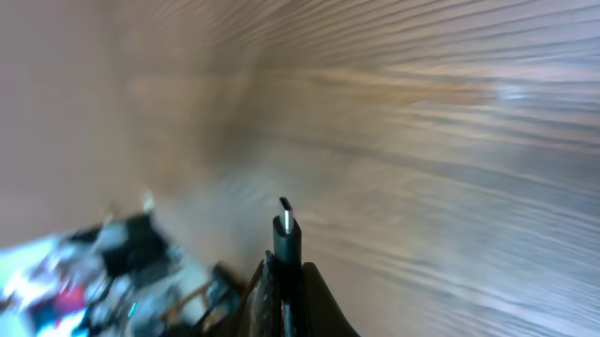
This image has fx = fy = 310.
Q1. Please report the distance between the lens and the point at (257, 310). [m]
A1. 0.065 metres

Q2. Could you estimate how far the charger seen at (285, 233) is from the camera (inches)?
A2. 3.5 inches

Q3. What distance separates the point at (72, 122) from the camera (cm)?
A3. 75.0 centimetres

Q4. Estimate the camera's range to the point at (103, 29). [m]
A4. 0.751 metres

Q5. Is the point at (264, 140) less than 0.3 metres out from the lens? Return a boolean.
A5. false

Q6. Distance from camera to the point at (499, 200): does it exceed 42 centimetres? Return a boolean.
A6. false

